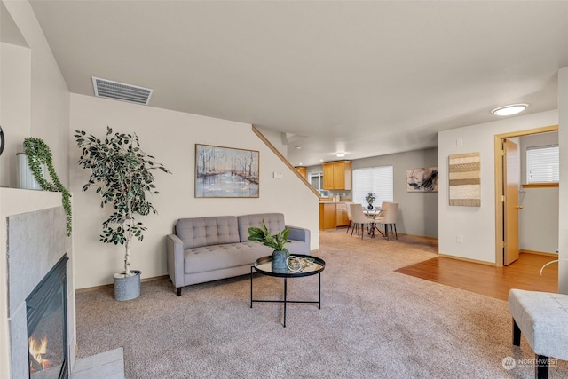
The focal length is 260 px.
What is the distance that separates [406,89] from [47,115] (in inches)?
131

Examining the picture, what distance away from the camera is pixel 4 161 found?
4.43 ft

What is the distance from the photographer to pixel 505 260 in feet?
13.3

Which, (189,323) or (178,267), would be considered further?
(178,267)

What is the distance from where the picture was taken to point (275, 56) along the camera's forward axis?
2186 mm

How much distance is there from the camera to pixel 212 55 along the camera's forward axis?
2182 millimetres

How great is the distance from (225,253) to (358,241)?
12.3ft

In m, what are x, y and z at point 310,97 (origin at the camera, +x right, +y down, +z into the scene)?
(0.32, -1.12, 3.09)

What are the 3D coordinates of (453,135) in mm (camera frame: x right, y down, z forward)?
(2979, -949, 4480)

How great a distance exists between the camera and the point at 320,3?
1580mm

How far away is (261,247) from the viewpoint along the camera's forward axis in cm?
340

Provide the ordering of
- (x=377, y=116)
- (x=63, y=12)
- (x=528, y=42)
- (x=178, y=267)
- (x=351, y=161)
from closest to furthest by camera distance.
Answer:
(x=63, y=12) → (x=528, y=42) → (x=178, y=267) → (x=377, y=116) → (x=351, y=161)

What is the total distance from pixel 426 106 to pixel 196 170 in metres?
3.26

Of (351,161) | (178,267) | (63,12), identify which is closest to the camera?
(63,12)

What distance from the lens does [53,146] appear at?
2.15 metres

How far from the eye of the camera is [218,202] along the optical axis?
12.8 feet

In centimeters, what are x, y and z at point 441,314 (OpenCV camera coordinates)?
(145, 115, 236)

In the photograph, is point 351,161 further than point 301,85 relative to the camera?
Yes

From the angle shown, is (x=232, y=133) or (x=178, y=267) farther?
(x=232, y=133)

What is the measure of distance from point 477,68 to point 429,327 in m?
2.35

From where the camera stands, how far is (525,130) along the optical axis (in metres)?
3.71

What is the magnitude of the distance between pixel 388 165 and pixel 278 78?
567 centimetres

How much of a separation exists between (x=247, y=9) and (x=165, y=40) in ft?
2.45
